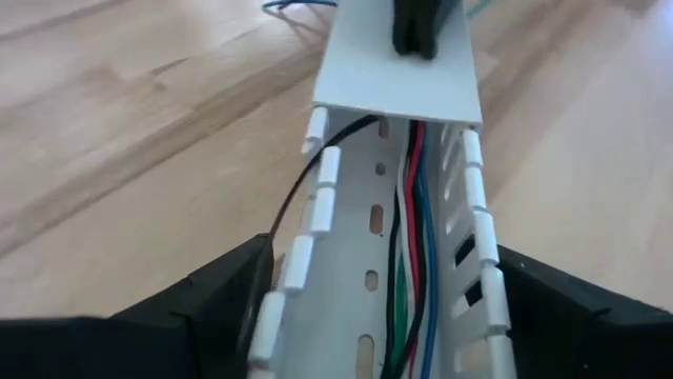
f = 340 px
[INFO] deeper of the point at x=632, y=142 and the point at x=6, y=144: the point at x=632, y=142
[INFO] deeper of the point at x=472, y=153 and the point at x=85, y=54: the point at x=85, y=54
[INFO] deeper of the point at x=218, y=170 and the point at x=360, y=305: the point at x=218, y=170
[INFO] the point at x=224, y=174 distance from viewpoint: 150 mm
